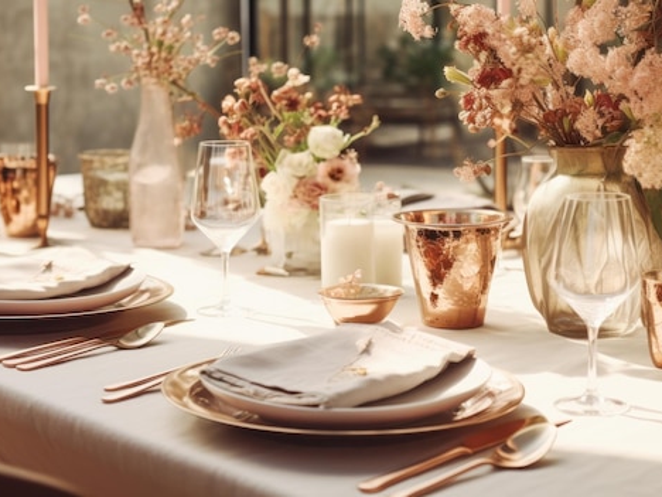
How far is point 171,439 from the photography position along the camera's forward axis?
108 centimetres

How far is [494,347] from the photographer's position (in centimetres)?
144

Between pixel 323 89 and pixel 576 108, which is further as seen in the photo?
pixel 323 89

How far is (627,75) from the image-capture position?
136 centimetres

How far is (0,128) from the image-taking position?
20.7 feet

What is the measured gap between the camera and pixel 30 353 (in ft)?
4.59

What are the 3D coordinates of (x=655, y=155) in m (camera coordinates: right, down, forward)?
(0.37, -0.11, 1.36)

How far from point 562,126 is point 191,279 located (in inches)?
26.7

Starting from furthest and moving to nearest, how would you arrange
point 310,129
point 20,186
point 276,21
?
point 276,21
point 20,186
point 310,129

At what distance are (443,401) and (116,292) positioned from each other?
25.3 inches

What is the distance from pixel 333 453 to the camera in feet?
3.36

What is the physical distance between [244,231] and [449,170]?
11.9 meters

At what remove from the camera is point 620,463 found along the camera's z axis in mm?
1008

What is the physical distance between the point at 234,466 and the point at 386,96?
1417 centimetres

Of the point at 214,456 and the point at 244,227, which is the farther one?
the point at 244,227

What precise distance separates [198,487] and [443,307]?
0.59 m

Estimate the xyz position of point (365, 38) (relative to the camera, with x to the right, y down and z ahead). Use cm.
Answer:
(42, -252, 1433)

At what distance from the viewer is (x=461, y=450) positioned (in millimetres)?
1014

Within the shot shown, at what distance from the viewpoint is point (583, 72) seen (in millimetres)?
1393

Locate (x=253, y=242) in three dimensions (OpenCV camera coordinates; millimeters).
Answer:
(-145, -11, 2242)

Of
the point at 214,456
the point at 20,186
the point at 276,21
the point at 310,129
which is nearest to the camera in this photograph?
the point at 214,456

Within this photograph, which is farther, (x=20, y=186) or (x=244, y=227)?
(x=20, y=186)

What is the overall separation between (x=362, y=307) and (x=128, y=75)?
0.81 metres
